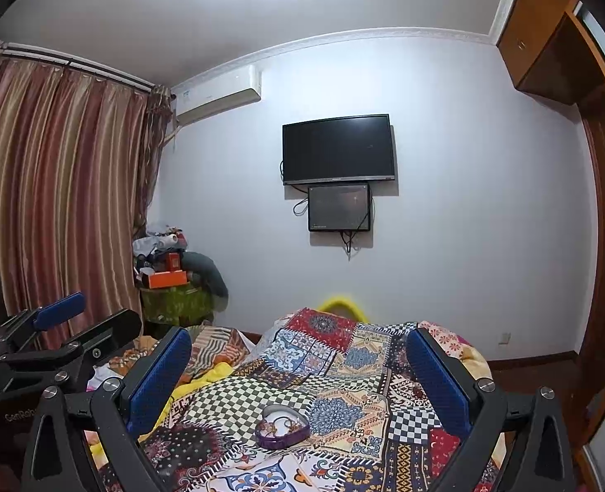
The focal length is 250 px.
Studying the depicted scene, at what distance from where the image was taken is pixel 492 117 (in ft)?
3.972

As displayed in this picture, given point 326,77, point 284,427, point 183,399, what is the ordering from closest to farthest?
point 284,427 → point 183,399 → point 326,77

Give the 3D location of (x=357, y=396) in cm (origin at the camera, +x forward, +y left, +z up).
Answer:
(50.1, -12.9, -34.2)

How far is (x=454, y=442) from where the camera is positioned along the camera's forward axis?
0.307 metres

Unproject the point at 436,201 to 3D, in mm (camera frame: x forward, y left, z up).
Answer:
(1412, -829, 281)

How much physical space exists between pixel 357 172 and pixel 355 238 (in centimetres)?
41.4

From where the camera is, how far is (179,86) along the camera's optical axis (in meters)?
1.995

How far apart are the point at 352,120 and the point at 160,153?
1.812 m

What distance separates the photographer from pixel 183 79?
1920mm

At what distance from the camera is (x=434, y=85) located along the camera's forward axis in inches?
52.49

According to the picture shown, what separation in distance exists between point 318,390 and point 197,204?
6.104 feet

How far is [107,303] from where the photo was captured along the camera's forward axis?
4.844 ft

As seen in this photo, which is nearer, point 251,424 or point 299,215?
point 251,424

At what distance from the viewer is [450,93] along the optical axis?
4.274 ft

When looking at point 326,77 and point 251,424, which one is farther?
point 326,77

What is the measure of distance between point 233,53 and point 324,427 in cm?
251.4

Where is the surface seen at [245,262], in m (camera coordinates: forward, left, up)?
(1.880, 0.429, -0.122)

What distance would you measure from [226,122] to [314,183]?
3.223 feet

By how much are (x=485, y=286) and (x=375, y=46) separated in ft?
6.132

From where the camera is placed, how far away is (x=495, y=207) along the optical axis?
1.270 meters

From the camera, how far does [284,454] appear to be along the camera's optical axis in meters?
0.313

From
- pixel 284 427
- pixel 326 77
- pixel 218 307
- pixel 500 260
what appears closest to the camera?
pixel 284 427

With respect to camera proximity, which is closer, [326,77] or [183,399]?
[183,399]
